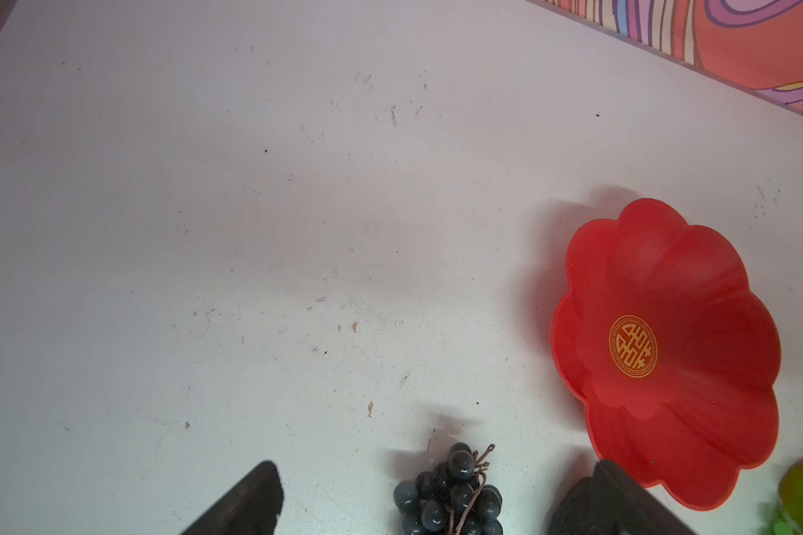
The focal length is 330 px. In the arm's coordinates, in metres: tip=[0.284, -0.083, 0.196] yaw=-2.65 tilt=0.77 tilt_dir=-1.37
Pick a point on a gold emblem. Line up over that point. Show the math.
Gold emblem: pixel (632, 343)
Spot straight below the gripper: (369, 422)
Error right in the picture ≈ 0.264 m
Error up in the picture ≈ 0.064 m
Picture right, in the arm's axes = (cos(yaw), sin(yaw)) = (cos(-2.65), sin(-2.65)) = (-0.882, -0.472)
Picture up, in the arm's axes = (-sin(yaw), cos(yaw)) = (0.472, -0.882)
Move = error right × picture right + error up × picture up = 0.264 × (-0.882, -0.472) + 0.064 × (0.472, -0.882) = (-0.203, -0.181) m
Target = tip + move = (0.284, -0.083) + (-0.203, -0.181) = (0.081, -0.264) m
Length of the move = √((-0.203)² + (-0.181)²) = 0.272 m
Lined up before moving (within 0.02 m)? 0.272 ≥ 0.02, so no
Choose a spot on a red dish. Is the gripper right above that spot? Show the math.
Red dish: pixel (666, 341)
Spot straight below the gripper: (369, 422)
Error right in the picture ≈ 0.309 m
Error up in the picture ≈ 0.067 m
Picture right, in the arm's axes = (cos(yaw), sin(yaw)) = (cos(-2.65), sin(-2.65)) = (-0.882, -0.472)
Picture up, in the arm's axes = (-sin(yaw), cos(yaw)) = (0.472, -0.882)
Move = error right × picture right + error up × picture up = 0.309 × (-0.882, -0.472) + 0.067 × (0.472, -0.882) = (-0.241, -0.205) m
Target = tip + move = (0.284, -0.083) + (-0.241, -0.205) = (0.043, -0.288) m
Length of the move = √((-0.241)² + (-0.205)²) = 0.316 m
Lined up (within 0.02 m)? 0.316 ≥ 0.02, so no
